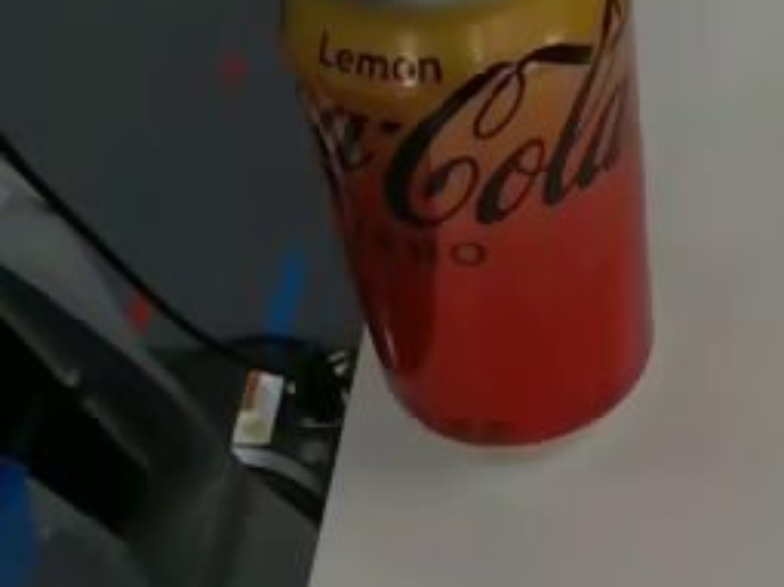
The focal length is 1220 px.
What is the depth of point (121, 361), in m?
0.662
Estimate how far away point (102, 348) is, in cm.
65.5
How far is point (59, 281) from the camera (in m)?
0.638
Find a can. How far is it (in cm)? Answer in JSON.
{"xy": [462, 66], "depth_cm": 21.1}
